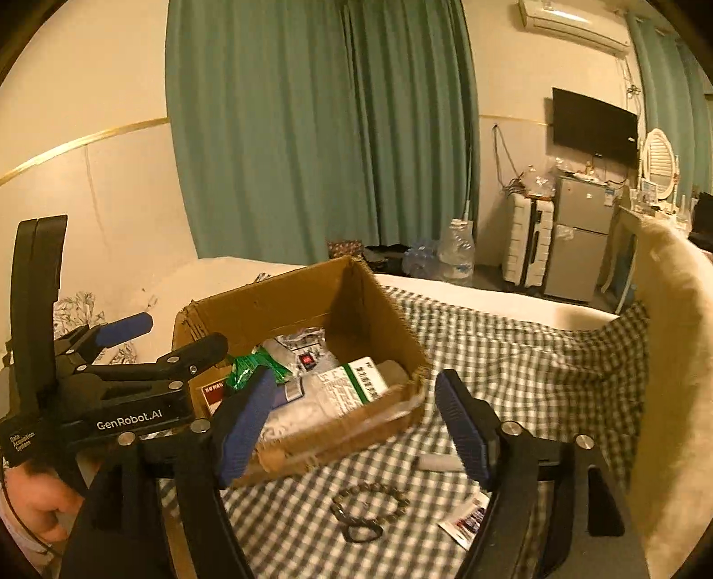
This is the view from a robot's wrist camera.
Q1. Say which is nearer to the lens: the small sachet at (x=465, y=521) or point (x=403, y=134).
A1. The small sachet at (x=465, y=521).

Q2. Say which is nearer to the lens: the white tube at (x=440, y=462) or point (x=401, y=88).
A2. The white tube at (x=440, y=462).

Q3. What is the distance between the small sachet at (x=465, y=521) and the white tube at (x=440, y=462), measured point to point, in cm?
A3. 8.5 centimeters.

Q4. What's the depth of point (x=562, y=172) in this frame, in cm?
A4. 127.1 centimeters.

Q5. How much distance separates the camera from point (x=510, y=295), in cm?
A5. 54.9 centimeters.

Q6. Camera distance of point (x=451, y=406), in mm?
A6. 100 millimeters.

